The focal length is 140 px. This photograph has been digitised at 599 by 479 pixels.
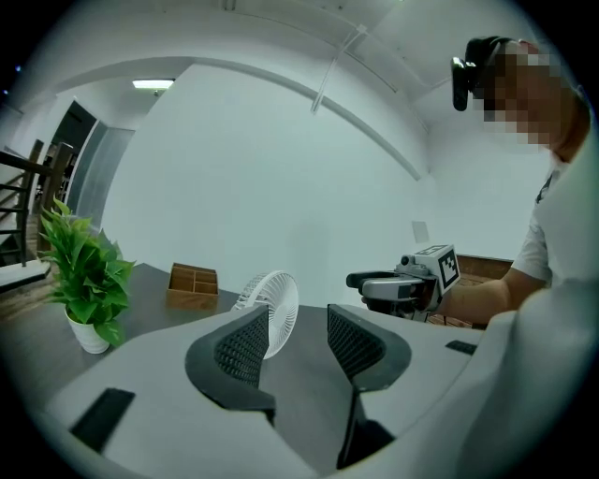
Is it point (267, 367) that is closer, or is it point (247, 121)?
point (267, 367)

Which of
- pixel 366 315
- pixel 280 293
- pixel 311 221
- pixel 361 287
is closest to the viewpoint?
pixel 366 315

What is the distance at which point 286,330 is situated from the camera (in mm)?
232

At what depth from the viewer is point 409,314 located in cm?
18.0

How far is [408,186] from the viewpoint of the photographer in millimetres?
1135

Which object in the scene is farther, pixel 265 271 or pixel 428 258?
pixel 265 271

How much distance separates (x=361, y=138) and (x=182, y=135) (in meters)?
1.214

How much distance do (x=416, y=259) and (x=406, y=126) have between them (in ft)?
5.806

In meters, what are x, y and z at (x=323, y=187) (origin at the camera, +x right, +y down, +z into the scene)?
(0.154, -0.315, 0.840)

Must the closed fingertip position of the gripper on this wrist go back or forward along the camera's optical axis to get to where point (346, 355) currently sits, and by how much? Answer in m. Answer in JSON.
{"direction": "back", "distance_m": 0.041}

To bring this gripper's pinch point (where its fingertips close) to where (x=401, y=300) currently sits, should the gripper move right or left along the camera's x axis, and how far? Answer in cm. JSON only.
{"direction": "right", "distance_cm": 13.6}

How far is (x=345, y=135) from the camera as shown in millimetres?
876

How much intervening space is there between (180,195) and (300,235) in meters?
0.689

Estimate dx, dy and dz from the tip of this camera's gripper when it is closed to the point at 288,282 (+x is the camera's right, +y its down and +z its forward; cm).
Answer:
(-2.4, 2.0, 12.2)

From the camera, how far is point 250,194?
706mm

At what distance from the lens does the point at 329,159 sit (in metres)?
0.844

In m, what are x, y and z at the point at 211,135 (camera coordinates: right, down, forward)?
(-0.476, -0.571, 0.610)

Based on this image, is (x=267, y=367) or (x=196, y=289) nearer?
(x=267, y=367)

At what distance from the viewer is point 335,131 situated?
0.848 meters

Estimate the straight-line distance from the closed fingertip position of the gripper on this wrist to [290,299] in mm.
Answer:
138

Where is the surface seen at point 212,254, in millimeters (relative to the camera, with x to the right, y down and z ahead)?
(-437, 85, 662)

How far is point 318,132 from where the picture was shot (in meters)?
0.809

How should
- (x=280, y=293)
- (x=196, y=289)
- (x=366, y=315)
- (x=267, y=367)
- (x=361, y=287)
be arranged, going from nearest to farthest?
(x=366, y=315) → (x=361, y=287) → (x=280, y=293) → (x=267, y=367) → (x=196, y=289)

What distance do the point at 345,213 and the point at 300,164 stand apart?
42.4 cm

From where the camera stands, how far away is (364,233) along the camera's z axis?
3.164 ft

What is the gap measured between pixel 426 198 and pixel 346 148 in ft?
3.374

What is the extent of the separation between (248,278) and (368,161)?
3.822 ft
